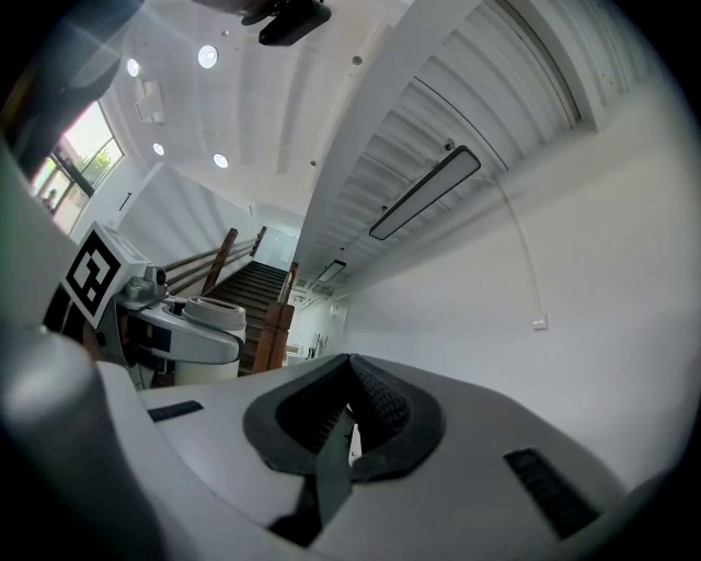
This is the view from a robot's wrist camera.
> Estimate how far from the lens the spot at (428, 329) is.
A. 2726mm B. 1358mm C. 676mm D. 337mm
B. 1358mm
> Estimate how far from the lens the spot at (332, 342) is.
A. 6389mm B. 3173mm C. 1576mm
B. 3173mm
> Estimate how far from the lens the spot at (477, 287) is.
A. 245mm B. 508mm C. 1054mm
C. 1054mm
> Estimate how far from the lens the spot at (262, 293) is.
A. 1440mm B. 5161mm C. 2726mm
C. 2726mm
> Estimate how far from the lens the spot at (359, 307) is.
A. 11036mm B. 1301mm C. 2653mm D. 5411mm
C. 2653mm
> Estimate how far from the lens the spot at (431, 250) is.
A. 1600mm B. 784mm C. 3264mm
A. 1600mm
